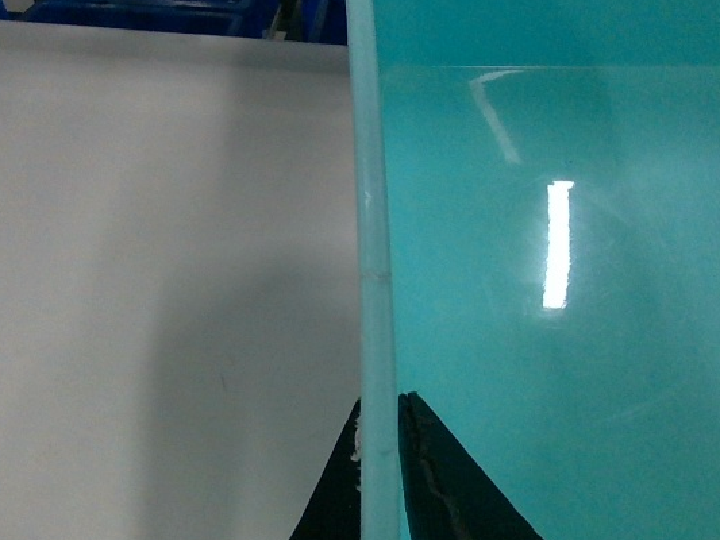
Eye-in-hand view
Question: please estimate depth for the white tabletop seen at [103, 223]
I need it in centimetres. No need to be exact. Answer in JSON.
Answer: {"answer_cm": 30}

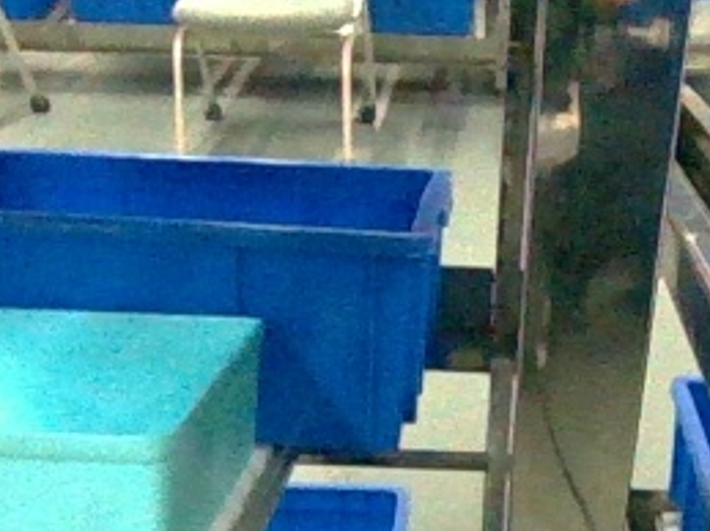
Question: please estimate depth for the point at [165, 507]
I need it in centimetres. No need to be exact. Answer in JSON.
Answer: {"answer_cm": 61}

